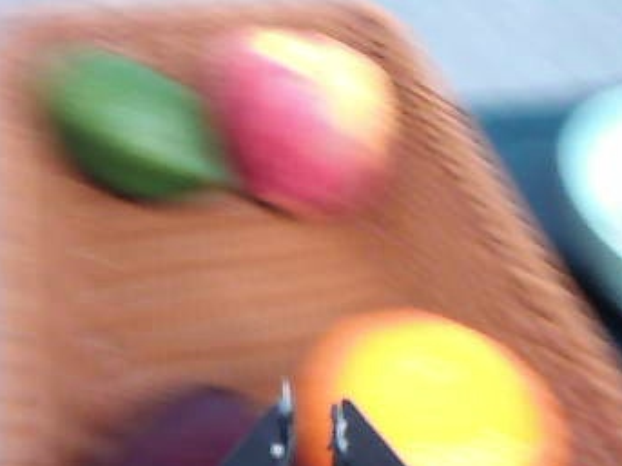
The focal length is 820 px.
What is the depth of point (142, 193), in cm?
35.7
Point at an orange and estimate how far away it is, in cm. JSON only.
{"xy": [472, 421], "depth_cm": 24.5}
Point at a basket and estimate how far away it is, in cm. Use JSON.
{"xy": [113, 301], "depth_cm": 33.7}
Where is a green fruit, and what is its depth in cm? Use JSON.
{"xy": [138, 131], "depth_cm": 34.1}
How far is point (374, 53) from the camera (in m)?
0.392
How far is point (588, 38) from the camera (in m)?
0.528
